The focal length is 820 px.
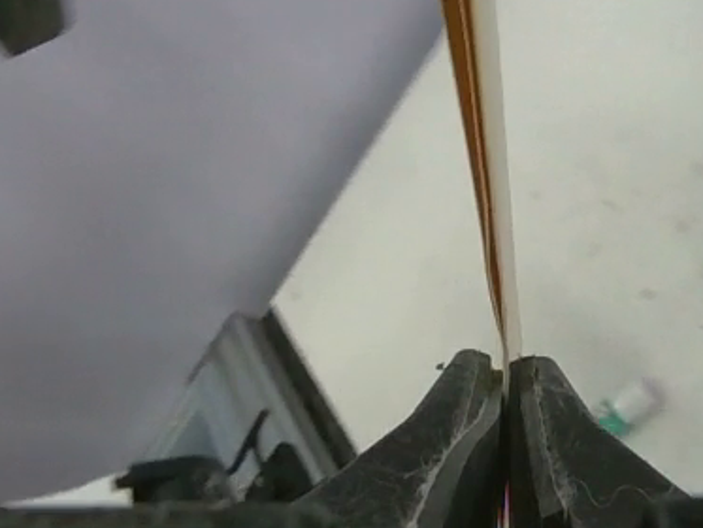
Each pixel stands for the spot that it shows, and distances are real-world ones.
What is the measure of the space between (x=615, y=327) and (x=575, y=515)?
1.468 feet

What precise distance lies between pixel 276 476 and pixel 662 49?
0.456 m

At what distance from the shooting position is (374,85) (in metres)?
0.798

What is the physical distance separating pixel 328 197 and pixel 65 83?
25.6 centimetres

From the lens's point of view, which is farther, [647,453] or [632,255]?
[632,255]

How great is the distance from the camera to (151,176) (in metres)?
0.771

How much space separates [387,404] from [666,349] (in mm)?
248

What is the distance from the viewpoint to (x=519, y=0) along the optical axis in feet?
2.255

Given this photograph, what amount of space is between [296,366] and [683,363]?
397 mm

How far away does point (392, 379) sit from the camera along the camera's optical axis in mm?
648

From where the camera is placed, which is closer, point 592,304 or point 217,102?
point 592,304

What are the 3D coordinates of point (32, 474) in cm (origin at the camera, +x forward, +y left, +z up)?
(88.2, 30.8, -20.9)

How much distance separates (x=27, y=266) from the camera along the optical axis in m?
0.775

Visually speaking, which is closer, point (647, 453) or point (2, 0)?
point (2, 0)

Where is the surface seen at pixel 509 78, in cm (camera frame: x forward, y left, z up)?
(66.1, -13.0, 15.2)

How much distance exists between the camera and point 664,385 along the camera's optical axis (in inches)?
17.80

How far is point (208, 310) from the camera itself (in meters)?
0.861

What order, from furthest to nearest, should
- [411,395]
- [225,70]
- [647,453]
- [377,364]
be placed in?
[225,70]
[377,364]
[411,395]
[647,453]

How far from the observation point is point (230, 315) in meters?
0.873

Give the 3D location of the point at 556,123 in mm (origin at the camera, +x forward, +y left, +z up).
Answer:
(598, -154, 105)

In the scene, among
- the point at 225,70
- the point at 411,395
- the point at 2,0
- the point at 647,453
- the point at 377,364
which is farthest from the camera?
the point at 225,70

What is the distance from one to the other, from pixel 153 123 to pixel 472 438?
68.6 centimetres

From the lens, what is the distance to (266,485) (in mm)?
701
